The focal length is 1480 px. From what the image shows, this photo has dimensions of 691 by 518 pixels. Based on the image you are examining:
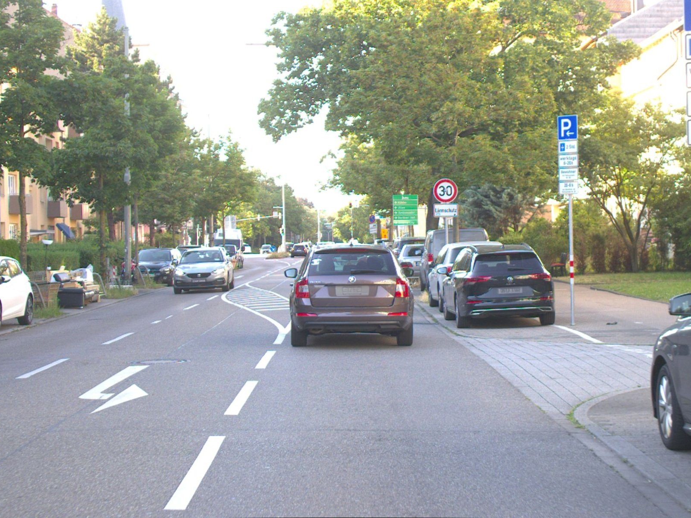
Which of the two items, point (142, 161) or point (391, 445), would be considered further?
point (142, 161)

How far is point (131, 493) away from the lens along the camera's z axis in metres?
9.00

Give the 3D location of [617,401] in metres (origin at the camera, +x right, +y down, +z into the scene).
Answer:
(2.59, 1.35, 14.10)

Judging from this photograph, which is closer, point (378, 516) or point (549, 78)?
point (378, 516)

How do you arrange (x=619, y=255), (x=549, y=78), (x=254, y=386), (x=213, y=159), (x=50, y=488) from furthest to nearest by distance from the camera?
(x=213, y=159) → (x=619, y=255) → (x=549, y=78) → (x=254, y=386) → (x=50, y=488)

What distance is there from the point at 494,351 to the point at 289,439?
365 inches

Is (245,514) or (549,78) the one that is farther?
(549,78)

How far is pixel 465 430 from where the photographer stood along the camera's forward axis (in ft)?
39.3

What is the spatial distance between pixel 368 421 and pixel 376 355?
715 centimetres

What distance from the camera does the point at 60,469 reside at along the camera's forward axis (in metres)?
9.98

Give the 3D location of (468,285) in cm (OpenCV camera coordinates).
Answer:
(222, 47, 2663)

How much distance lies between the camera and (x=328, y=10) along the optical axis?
149ft

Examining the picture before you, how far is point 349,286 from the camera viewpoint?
19682 mm

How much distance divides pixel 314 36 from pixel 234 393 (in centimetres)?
2993

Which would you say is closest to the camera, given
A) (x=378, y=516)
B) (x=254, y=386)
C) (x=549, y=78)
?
(x=378, y=516)

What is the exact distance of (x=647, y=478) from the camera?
970 centimetres

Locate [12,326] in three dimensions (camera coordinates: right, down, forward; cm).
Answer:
(-640, 131, 2849)

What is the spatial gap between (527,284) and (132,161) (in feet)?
67.6

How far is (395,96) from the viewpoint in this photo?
3704 centimetres

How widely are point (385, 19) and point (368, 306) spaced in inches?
1014

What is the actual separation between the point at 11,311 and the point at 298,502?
2083cm

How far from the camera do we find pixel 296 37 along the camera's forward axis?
45903 millimetres

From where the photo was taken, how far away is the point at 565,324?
2640cm
